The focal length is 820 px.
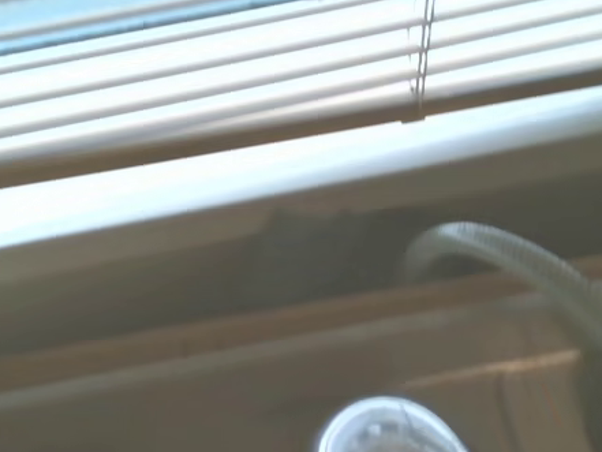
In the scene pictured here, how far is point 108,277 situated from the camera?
497 millimetres

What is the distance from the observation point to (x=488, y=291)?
1.113ft

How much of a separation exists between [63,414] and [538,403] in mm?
182

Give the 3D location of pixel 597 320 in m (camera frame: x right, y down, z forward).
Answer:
(0.105, 0.033, 0.293)

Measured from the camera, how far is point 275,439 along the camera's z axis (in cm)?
31.0

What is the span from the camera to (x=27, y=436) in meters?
0.314

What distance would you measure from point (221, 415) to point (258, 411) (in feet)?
0.047

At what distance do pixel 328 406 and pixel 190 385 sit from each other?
0.055 metres

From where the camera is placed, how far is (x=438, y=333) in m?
0.326

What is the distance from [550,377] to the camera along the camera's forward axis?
1.032ft

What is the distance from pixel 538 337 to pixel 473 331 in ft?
0.081

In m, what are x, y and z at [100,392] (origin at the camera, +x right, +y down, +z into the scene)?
(-0.080, 0.066, 0.323)

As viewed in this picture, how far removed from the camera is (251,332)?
1.130 ft

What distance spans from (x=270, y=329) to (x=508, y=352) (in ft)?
0.316

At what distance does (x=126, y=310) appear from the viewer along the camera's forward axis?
1.667 ft

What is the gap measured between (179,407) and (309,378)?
5.2 centimetres

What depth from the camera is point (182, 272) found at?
50.1cm

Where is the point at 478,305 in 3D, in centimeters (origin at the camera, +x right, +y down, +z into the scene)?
(7.2, 3.2, 33.5)
